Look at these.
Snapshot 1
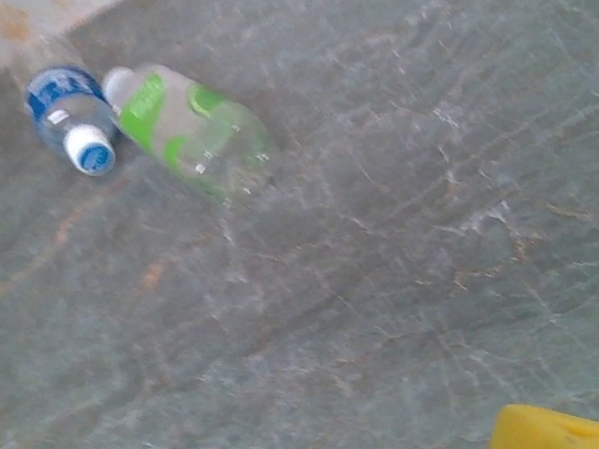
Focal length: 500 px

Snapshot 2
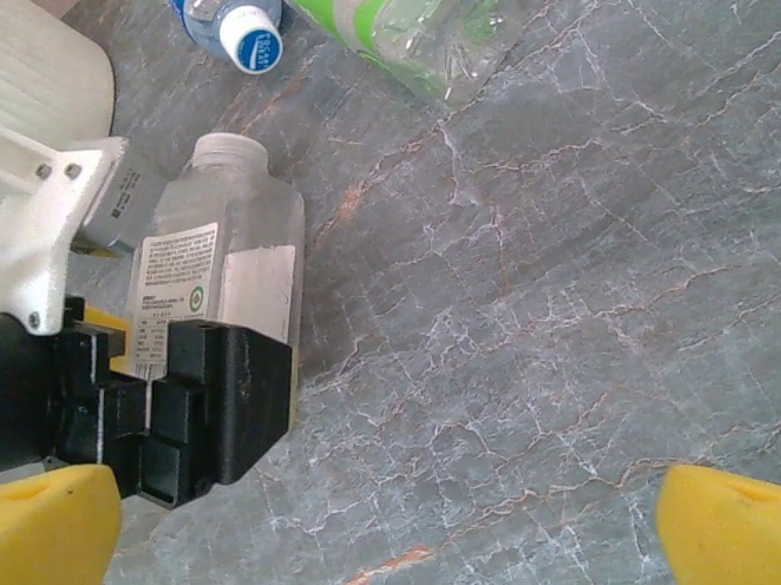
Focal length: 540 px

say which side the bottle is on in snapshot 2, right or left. left
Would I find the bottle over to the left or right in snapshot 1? left
